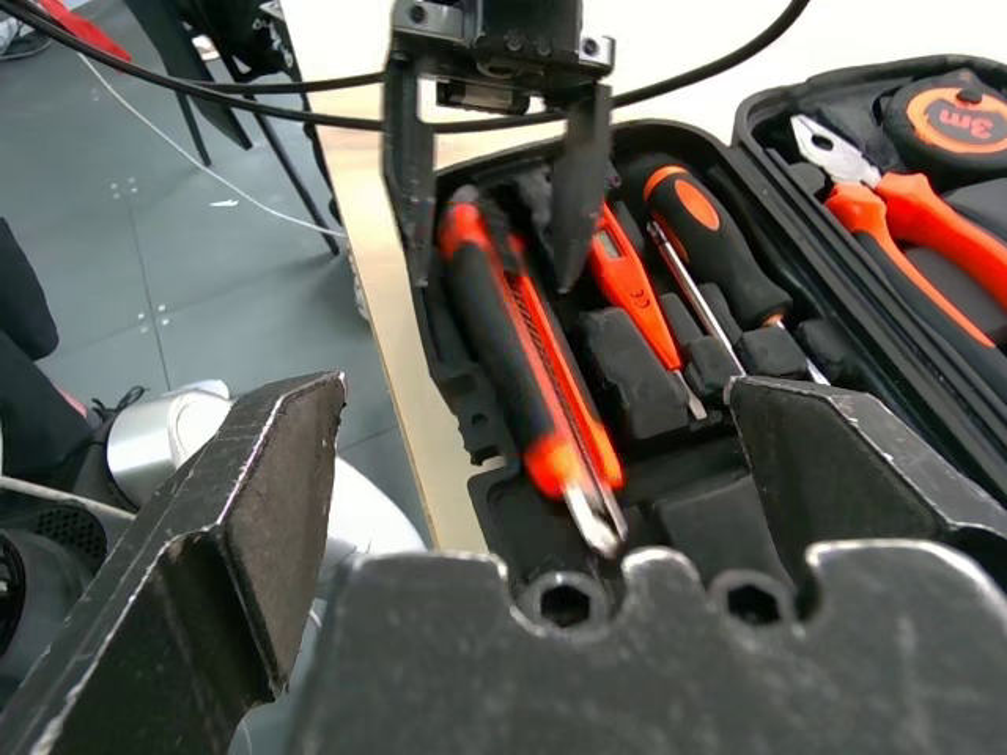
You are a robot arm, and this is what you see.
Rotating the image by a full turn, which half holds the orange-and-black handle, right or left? Right.
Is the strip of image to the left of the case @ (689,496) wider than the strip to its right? Yes.
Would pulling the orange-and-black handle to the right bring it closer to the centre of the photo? No.
